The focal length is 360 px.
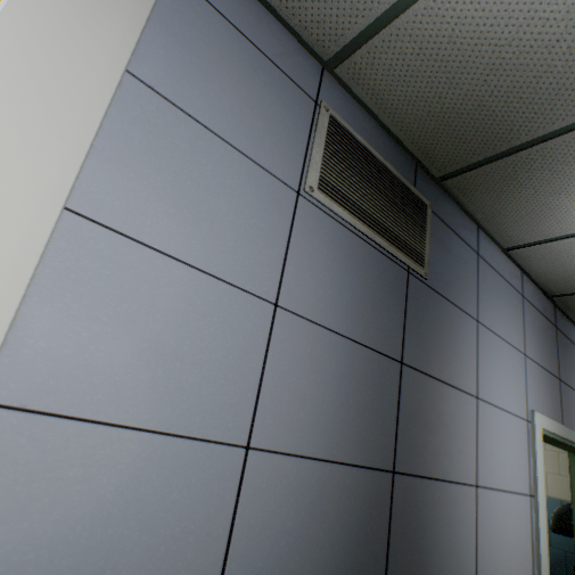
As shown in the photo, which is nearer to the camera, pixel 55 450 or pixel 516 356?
pixel 55 450

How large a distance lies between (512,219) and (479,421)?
1335 mm

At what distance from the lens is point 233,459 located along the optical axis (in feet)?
3.62

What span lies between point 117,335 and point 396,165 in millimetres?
1734

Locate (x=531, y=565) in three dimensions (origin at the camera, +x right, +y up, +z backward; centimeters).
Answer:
(155, -178, -240)

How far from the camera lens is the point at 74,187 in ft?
3.03

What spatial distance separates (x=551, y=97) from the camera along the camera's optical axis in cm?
172

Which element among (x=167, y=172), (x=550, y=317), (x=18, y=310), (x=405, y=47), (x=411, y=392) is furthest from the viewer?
(x=550, y=317)

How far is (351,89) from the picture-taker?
1838 mm

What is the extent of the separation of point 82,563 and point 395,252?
171 centimetres

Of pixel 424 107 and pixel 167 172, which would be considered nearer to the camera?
pixel 167 172

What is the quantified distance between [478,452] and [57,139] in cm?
250

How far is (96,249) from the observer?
3.06 feet

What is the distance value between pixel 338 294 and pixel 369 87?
1029mm

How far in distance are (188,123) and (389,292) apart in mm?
1182

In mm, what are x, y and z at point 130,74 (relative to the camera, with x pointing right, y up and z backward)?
(-476, 640, -1082)

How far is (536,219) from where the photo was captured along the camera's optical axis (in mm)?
2502

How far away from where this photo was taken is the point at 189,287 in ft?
3.60

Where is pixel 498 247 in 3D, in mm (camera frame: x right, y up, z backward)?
(1591, 298, -2903)

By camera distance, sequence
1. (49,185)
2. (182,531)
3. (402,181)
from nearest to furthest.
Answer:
(49,185), (182,531), (402,181)

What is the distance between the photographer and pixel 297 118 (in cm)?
157

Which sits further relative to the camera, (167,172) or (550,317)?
(550,317)

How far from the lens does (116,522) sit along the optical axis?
86 centimetres
